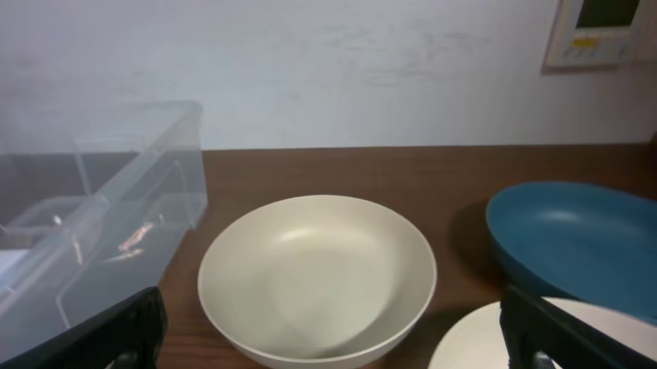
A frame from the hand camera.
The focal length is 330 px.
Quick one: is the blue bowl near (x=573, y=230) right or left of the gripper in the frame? Right.
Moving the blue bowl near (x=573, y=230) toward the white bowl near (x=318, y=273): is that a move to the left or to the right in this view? Left.
